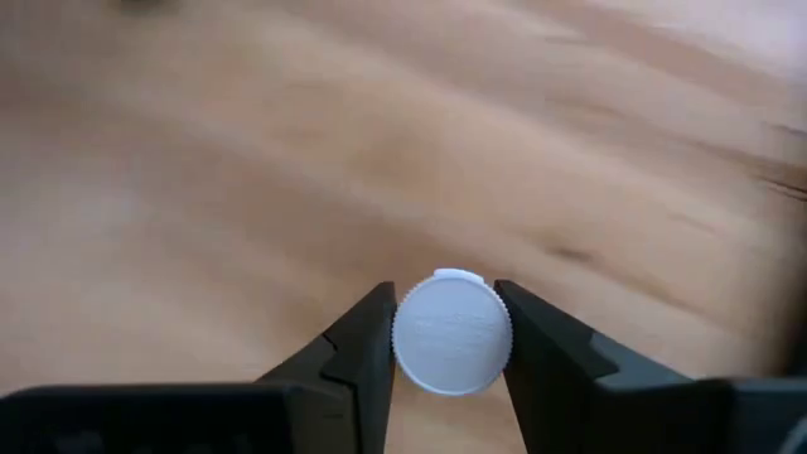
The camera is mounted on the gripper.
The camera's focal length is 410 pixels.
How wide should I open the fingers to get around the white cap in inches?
1.0

